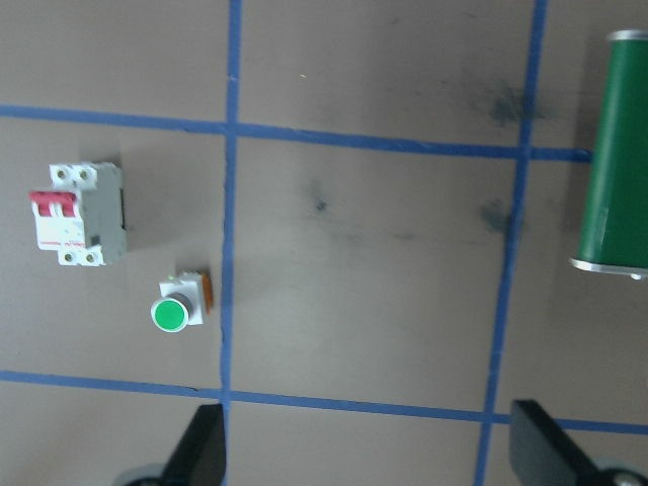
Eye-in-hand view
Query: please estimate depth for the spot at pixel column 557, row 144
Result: Roughly 15.1 inches.
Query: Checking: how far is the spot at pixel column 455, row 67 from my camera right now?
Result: Roughly 14.8 inches.
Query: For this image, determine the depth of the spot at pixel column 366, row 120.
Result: Roughly 15.2 inches.
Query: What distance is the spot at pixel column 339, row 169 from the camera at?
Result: Roughly 15.5 inches.
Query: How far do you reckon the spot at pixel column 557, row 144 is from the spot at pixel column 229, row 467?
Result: Roughly 16.2 inches.
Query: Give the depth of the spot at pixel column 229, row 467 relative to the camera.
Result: Roughly 17.4 inches.
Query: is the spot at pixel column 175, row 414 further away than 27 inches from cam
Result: No.
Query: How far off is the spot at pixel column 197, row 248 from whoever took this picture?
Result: Roughly 16.1 inches.
